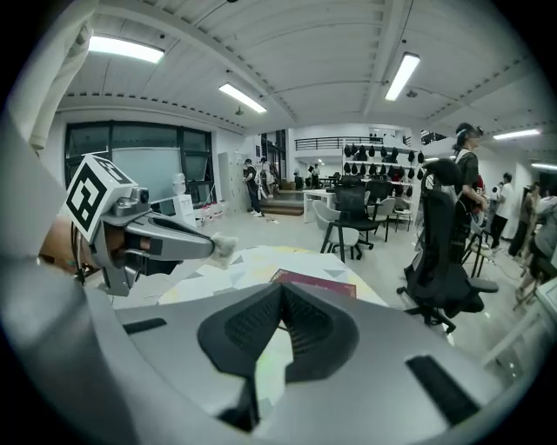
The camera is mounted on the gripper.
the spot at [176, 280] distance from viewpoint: 4.1 feet.
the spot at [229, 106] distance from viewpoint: 7.9 feet.
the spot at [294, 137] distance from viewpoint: 15.7 feet.
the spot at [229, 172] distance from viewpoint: 10.7 feet.
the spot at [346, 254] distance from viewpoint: 5.7 feet.
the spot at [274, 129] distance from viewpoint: 11.9 feet.
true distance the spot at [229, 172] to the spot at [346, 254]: 10.9 feet.
